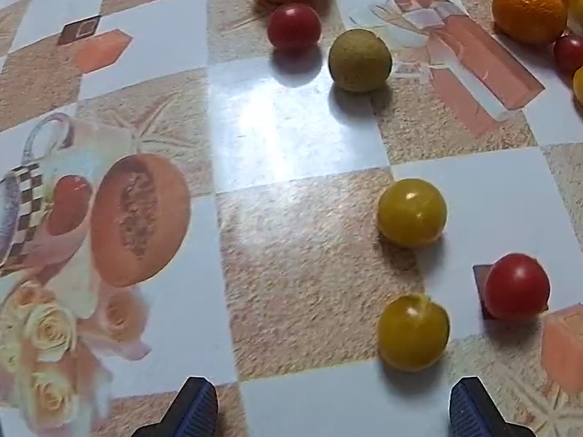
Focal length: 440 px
The width of the yellow cherry tomato near [409, 210] is 2.2 cm.
Measured in 3D, the distance from the red cherry tomato near [515, 290] to the yellow cherry tomato near [409, 210] is 4.0 cm.
